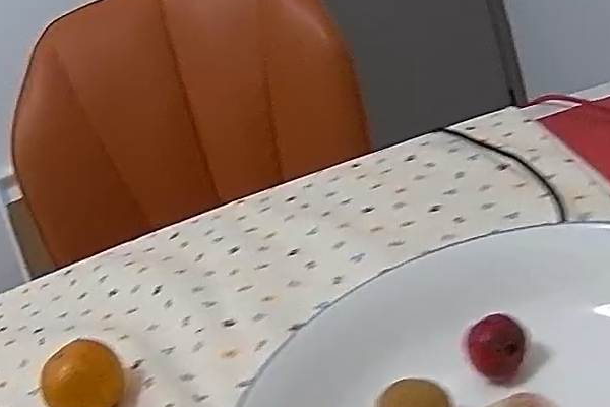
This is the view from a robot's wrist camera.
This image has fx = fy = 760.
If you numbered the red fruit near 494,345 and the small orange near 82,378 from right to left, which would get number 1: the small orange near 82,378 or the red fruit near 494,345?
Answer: the red fruit
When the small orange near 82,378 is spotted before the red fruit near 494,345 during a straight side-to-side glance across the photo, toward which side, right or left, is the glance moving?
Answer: right
